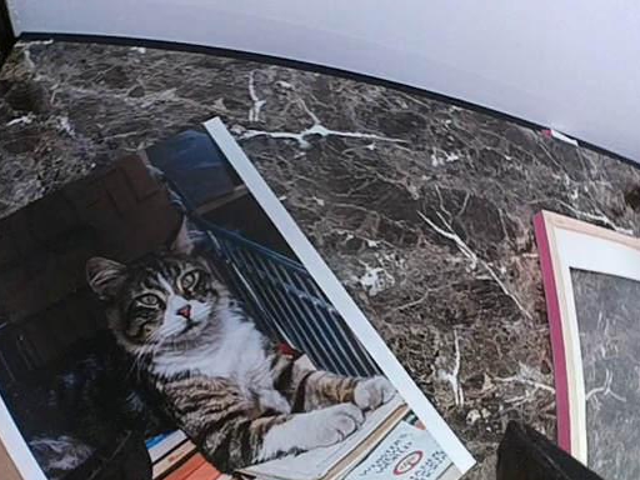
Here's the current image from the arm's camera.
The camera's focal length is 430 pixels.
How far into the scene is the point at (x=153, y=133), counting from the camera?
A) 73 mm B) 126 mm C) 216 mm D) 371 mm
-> D) 371 mm
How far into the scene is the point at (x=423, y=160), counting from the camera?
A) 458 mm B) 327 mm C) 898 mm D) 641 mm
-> A) 458 mm
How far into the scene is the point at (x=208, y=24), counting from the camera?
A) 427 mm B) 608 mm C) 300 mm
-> A) 427 mm
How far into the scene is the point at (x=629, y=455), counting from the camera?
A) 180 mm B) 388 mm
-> B) 388 mm
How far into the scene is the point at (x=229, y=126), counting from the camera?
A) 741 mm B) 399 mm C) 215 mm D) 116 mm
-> B) 399 mm
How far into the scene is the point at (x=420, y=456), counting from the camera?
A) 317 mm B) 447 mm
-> A) 317 mm
